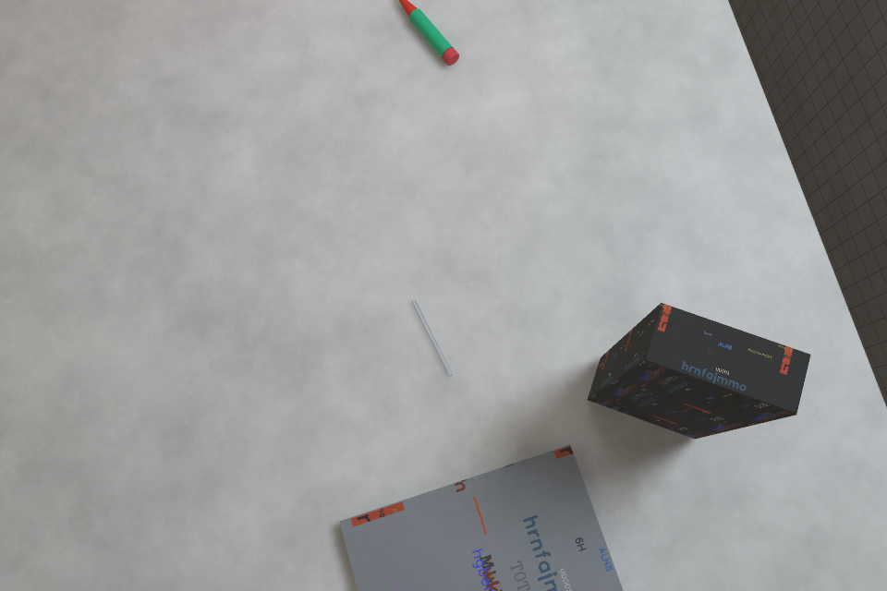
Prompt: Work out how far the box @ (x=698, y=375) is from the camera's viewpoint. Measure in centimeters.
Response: Approximately 44.1 centimetres.

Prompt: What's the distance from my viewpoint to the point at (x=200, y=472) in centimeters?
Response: Approximately 60.6 centimetres.

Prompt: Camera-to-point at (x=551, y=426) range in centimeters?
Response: Approximately 61.6 centimetres.

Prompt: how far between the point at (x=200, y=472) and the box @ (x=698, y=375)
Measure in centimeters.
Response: Approximately 40.7 centimetres.

